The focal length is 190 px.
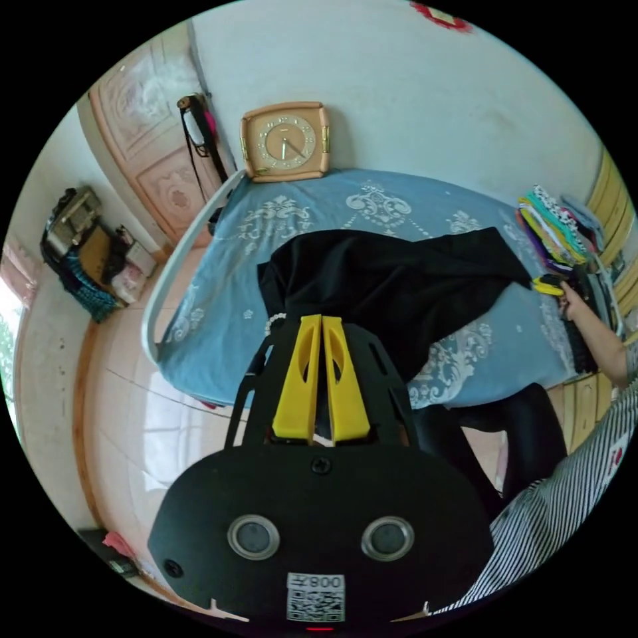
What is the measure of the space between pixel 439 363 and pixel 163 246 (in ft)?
9.424

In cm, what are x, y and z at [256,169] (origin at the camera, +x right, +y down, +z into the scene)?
(-40.0, -94.5, 86.4)

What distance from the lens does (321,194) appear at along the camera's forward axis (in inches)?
32.57

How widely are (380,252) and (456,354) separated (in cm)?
42.4

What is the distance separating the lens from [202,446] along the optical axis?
1.079m

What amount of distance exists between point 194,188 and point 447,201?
1857mm

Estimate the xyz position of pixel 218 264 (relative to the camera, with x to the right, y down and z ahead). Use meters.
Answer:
(-0.419, -0.241, 0.669)

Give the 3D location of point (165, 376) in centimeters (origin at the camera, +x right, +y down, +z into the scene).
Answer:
(-53.3, 17.7, 49.1)

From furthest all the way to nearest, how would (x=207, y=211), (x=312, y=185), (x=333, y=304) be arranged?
(x=312, y=185), (x=207, y=211), (x=333, y=304)

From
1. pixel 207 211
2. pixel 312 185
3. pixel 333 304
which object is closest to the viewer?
pixel 333 304

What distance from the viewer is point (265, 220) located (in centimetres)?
76.4

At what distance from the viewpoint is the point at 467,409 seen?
0.491 m

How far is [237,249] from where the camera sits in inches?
27.34

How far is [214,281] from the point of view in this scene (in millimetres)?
635

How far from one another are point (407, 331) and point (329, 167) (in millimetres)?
1121

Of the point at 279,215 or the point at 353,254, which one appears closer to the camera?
the point at 353,254

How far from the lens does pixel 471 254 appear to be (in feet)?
2.068

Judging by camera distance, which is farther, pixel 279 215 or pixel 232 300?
pixel 279 215

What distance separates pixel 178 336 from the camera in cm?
54.3

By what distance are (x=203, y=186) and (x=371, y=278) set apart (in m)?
1.565

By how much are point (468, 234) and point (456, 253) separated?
20.2cm

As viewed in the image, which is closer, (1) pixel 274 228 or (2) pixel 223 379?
(2) pixel 223 379

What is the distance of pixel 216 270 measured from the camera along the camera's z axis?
657 millimetres
